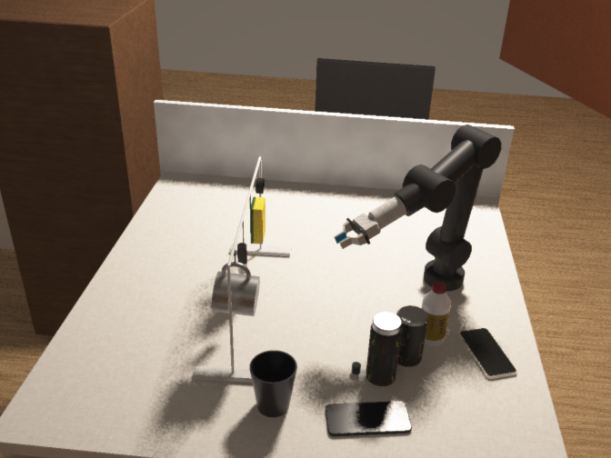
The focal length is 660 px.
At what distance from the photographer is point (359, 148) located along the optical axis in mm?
2033

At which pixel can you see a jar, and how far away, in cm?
[384, 349], 129.7 cm

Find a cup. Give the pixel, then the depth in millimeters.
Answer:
[273,371], 1308 millimeters

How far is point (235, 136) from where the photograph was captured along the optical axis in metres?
2.061

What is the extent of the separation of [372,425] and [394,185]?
0.987 meters

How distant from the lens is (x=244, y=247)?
1418mm

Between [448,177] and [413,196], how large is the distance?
0.097m

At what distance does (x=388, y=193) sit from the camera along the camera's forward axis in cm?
207.4

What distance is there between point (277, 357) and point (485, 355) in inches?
18.44

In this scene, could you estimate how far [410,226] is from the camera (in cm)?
190.3

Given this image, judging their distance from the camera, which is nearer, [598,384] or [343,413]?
[343,413]

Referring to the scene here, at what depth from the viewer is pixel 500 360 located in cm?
142.1

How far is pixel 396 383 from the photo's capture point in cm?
136.7

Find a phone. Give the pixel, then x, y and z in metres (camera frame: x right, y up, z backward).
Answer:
(487, 353), at (0.400, -0.275, -1.437)

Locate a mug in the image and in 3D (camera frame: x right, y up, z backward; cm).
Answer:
(239, 292), at (-13.0, -12.5, -130.6)

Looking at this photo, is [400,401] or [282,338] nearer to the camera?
[400,401]

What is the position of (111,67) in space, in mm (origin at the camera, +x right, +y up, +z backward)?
(-631, 525, -2167)

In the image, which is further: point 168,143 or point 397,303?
point 168,143

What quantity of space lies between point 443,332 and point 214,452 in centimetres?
56.1

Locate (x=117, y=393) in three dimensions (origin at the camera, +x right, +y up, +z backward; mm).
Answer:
(-373, -328, -1325)

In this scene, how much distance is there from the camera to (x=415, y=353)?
4.541 feet
